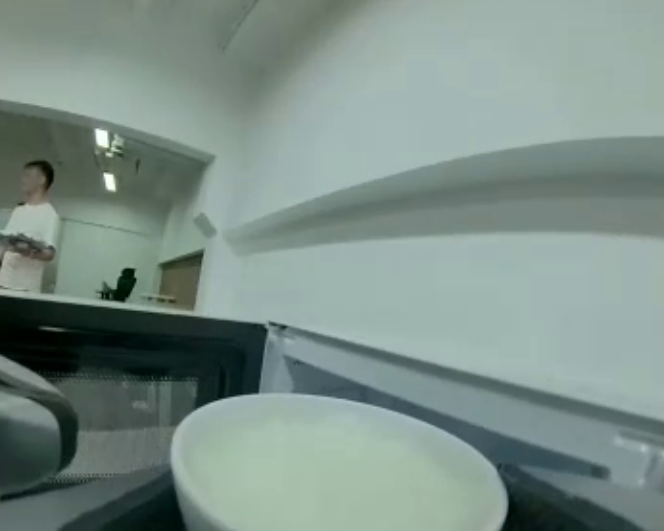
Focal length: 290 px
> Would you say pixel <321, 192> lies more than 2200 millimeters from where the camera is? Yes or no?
No
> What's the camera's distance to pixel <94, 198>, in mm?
~5077 millimeters
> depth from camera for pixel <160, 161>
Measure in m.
~4.191 meters
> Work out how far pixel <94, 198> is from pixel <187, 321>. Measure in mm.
~6881 millimeters
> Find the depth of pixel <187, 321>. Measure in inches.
~8.8 inches
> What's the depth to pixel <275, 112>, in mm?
~1775 millimeters
